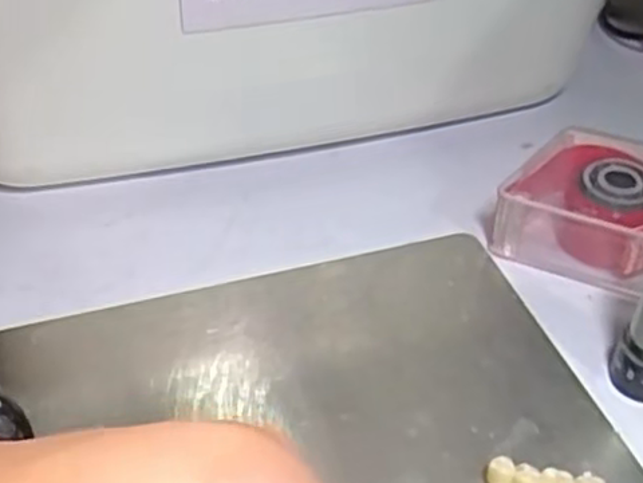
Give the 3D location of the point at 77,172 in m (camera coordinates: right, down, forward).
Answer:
(-0.097, -0.027, 0.326)

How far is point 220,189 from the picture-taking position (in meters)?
0.342

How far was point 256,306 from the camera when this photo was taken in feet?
0.957

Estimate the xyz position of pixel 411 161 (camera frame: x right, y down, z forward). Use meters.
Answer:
(0.038, -0.034, 0.351)

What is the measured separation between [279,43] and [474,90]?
0.305 ft

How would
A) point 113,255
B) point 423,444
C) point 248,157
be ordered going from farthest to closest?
point 248,157 → point 113,255 → point 423,444

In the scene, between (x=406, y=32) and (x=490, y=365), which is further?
(x=406, y=32)

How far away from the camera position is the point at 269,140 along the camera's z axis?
34.0cm

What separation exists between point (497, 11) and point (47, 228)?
0.194m

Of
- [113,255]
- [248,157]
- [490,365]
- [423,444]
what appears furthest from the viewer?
[248,157]

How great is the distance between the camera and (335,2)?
0.979ft

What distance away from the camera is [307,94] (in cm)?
32.4

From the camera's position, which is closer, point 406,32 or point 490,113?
point 406,32

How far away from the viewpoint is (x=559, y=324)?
284 millimetres

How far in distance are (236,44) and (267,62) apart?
0.60 inches

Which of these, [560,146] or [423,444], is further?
[560,146]

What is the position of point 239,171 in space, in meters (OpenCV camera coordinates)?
(-0.035, -0.030, 0.351)

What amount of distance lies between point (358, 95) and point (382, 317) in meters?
0.095

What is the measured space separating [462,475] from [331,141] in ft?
0.529

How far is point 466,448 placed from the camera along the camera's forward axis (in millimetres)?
244

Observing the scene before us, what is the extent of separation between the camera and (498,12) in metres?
0.322

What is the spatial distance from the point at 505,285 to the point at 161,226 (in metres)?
0.133

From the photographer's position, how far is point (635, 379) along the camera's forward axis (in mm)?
257
